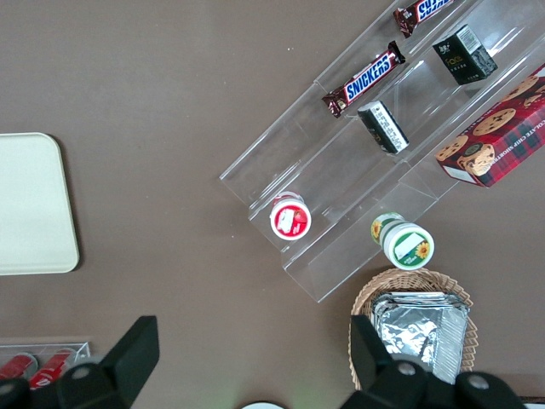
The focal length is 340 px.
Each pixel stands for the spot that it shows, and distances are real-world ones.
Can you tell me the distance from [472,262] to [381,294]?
187 millimetres

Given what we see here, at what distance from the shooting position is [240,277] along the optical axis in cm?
64.1

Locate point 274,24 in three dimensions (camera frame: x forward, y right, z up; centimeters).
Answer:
(54.5, -0.5, 28.5)

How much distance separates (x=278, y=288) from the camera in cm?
64.6

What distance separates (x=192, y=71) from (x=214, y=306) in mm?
430

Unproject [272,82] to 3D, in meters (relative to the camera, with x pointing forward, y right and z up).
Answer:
(0.565, -0.008, 0.200)

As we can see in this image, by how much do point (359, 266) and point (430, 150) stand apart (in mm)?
204

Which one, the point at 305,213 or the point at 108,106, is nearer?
the point at 305,213

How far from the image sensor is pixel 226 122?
22.76 inches

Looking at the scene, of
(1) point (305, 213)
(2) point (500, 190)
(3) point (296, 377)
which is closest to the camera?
(1) point (305, 213)

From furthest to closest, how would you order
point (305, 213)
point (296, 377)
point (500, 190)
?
1. point (296, 377)
2. point (500, 190)
3. point (305, 213)

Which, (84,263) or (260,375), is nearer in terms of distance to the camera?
(84,263)

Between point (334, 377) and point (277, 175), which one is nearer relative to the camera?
point (277, 175)

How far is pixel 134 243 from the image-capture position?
62.6cm

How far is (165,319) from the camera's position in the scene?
661 millimetres

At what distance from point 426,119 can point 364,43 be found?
0.162 metres

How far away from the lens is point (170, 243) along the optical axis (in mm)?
627

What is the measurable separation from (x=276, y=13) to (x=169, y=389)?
0.736 metres

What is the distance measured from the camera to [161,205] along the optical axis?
24.02 inches

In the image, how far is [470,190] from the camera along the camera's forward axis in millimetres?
606

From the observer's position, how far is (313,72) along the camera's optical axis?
56.2cm

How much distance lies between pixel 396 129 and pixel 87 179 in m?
0.517

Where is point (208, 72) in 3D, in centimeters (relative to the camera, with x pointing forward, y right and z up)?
(55.9, -11.5, 21.4)
